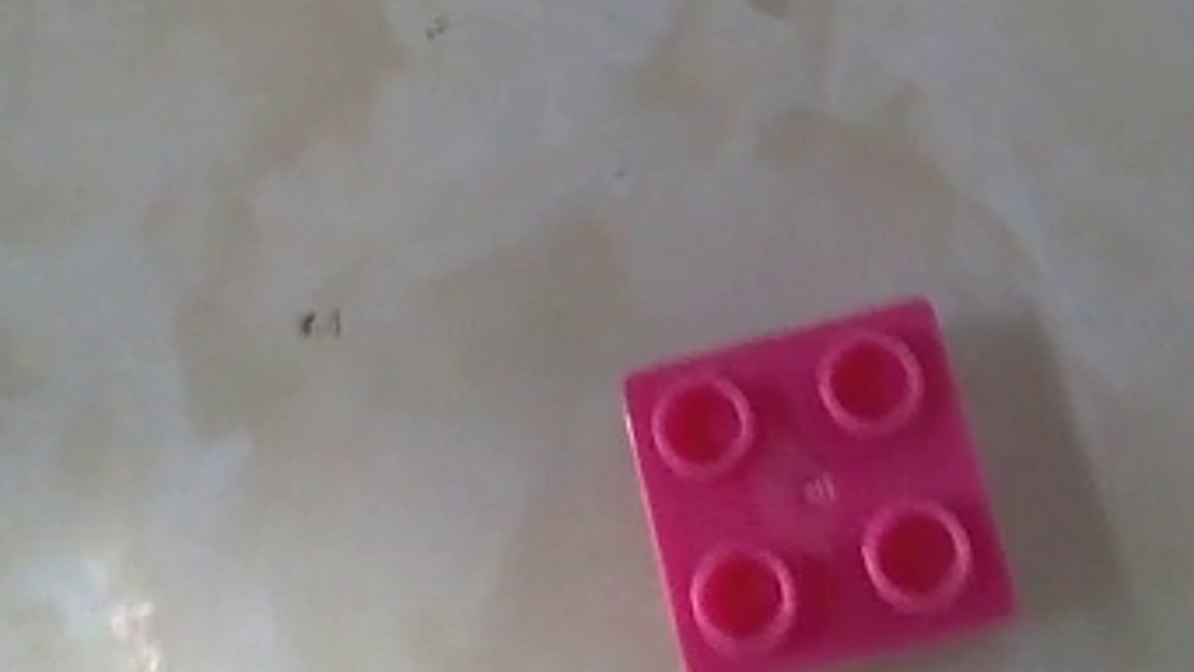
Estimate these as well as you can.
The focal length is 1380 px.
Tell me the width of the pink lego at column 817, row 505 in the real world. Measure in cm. 3.1 cm
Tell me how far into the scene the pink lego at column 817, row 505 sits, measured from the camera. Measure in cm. 12.9 cm
